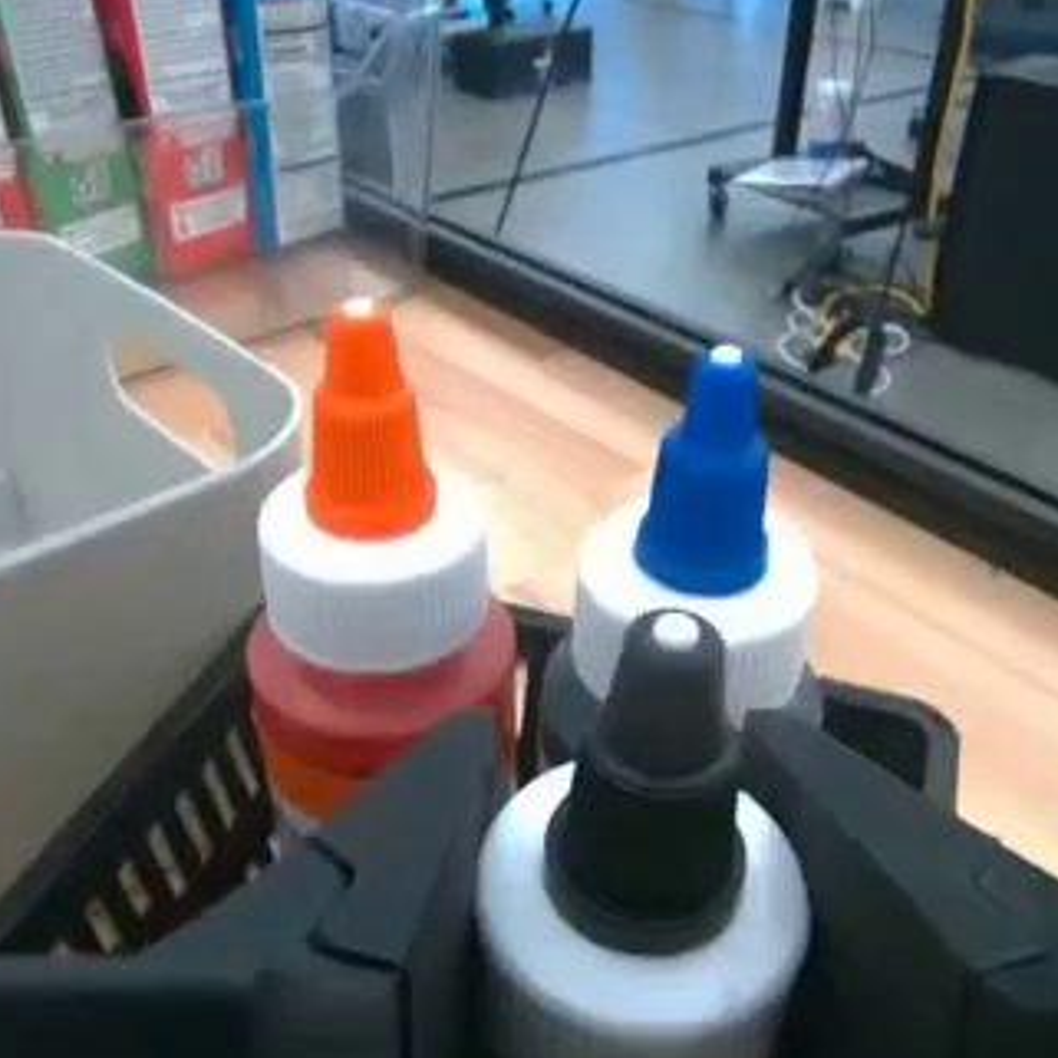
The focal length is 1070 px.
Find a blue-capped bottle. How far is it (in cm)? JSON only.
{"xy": [693, 548], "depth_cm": 11.2}
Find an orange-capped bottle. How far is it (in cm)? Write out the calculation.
Pixel: (380, 657)
Edge pixels: (266, 581), (483, 526)
Apparent size = √((483 − 266)² + (581 − 526)²) = 224 px
Actual size ≈ 2.6 cm
Depth = focal length × actual size ÷ apparent size = 1070 × 2.6 ÷ 224 = 12.4 cm
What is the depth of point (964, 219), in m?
2.159
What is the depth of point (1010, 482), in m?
0.290
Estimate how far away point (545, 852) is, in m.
0.084
